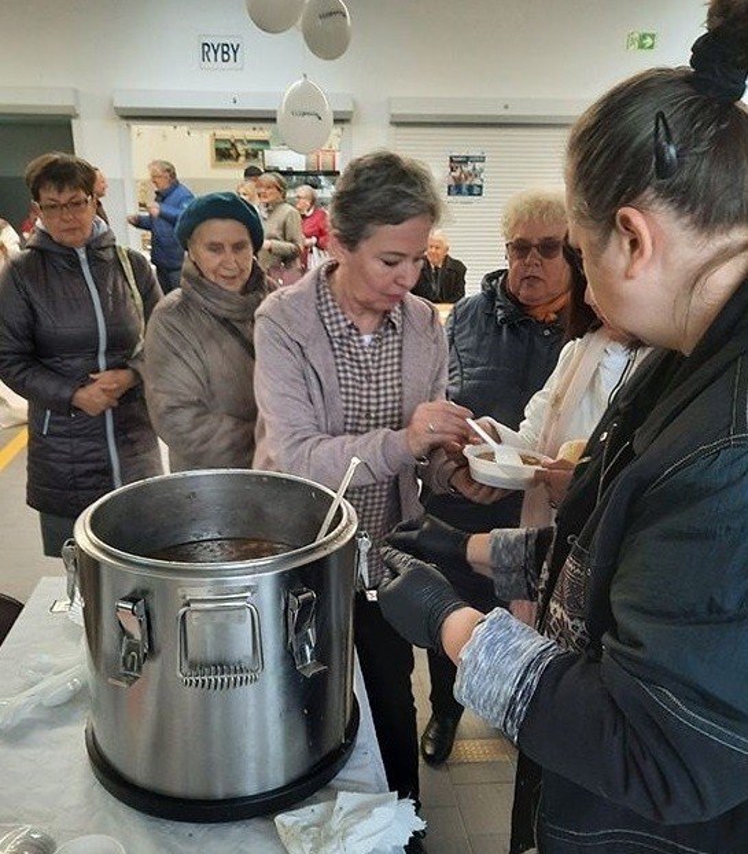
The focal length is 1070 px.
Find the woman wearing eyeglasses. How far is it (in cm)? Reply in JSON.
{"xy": [500, 382], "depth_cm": 285.8}
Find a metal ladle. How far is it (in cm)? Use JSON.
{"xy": [336, 499], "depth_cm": 164.6}
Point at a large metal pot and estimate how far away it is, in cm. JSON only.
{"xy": [217, 643], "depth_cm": 140.9}
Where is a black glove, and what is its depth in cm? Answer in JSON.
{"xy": [416, 599], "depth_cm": 157.0}
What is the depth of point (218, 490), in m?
1.76
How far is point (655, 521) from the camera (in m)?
1.26
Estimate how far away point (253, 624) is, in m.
1.40
